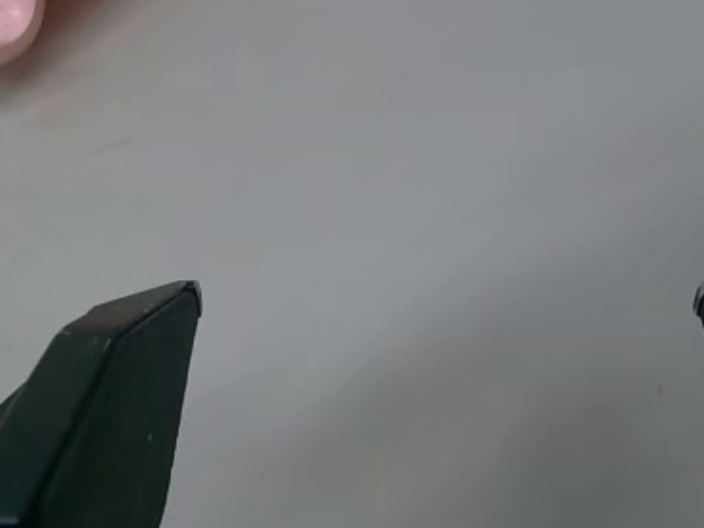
Q1. From this vantage point, how far off is point (254,189)? Reply in plain English.
A1. Approximately 18.8 centimetres.

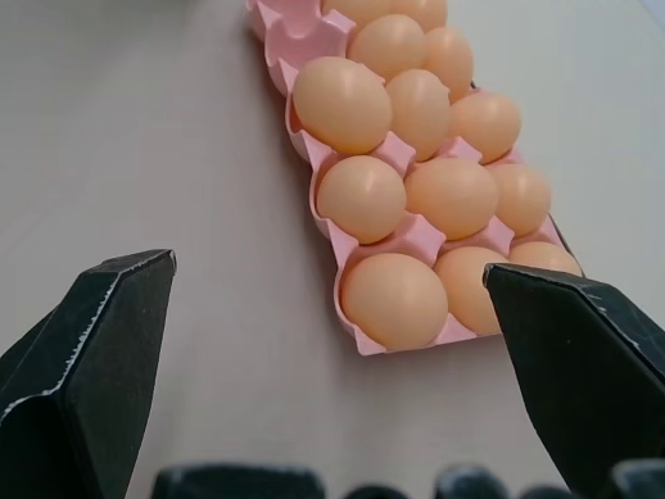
Q2. From this vantage point, how far off is point (294,362)? Reply in plain English.
A2. Approximately 20.1 centimetres.

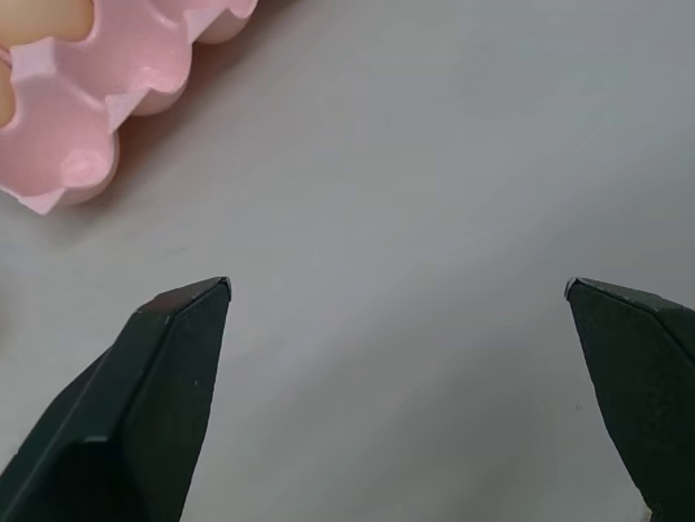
Q3. From this vantage point, how far off is point (265,230)? Reply in plain English.
A3. Approximately 18.4 centimetres.

